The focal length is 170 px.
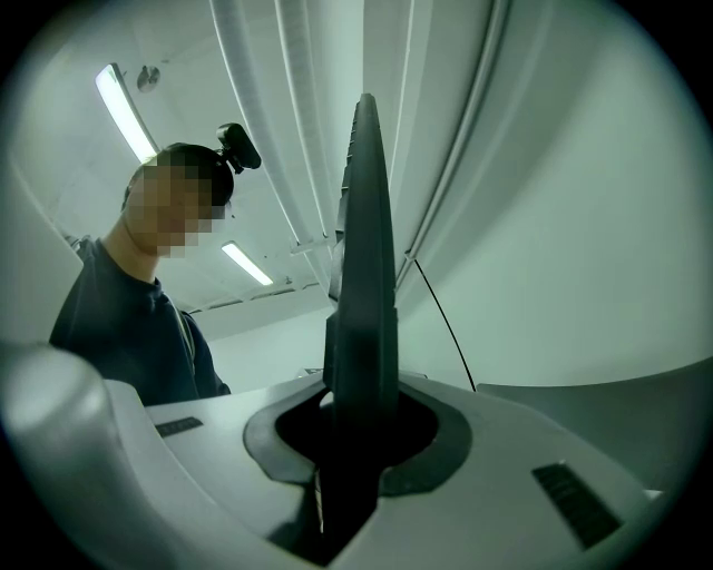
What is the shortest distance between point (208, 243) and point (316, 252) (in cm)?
160.8

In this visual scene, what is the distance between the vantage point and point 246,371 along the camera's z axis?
7.234ft

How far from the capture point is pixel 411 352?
4.885 feet

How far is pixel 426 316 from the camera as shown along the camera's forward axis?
114.0 cm

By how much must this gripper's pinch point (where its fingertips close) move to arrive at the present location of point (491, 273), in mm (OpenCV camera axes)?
(541, -99, 447)

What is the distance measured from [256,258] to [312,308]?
1.221m

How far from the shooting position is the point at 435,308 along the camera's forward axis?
101.3 centimetres

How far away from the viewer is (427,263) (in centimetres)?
100.4

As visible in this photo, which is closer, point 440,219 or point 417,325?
point 440,219

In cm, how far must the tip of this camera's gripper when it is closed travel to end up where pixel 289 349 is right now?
274.3

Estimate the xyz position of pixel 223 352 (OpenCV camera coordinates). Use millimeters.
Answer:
(-2233, 1140, 2313)

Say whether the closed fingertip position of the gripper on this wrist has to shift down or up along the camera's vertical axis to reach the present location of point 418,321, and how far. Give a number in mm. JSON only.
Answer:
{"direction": "down", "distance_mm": 233}

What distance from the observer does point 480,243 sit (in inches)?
22.78

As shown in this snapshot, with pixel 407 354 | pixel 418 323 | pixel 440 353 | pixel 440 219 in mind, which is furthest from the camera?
pixel 407 354

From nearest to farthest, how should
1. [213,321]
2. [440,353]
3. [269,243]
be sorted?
[440,353], [269,243], [213,321]

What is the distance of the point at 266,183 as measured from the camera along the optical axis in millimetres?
1439

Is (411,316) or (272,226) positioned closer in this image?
(411,316)

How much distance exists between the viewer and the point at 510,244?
17.46 inches

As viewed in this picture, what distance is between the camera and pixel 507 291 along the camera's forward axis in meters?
0.491

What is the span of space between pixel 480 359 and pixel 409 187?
902 millimetres

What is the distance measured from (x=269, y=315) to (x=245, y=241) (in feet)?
4.602

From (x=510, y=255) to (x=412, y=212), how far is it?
557 mm

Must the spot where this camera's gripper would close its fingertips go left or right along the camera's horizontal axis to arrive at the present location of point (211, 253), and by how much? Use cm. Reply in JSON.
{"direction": "left", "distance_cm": 190.3}

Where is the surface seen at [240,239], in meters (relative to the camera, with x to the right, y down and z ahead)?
(-1.467, -0.577, 1.867)

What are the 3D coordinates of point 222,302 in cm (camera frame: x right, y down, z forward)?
(-245.9, 31.7, 263.7)

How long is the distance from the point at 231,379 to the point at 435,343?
292.7 cm

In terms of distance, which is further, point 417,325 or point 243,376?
point 243,376
